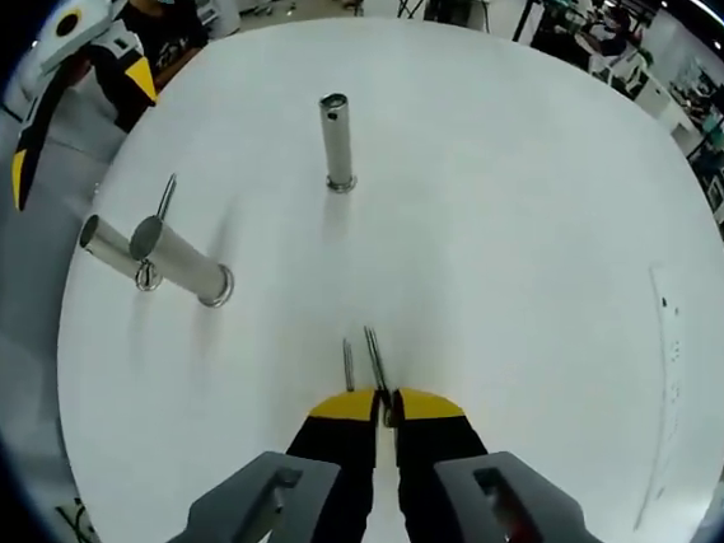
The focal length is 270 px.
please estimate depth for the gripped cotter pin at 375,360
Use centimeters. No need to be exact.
13 cm.
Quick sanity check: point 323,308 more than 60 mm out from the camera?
Yes.
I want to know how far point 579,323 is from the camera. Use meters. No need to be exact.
0.13 m.
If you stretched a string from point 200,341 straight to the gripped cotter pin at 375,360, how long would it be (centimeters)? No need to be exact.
10 cm.
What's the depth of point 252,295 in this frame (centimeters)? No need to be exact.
14 cm.
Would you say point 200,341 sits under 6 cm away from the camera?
No.
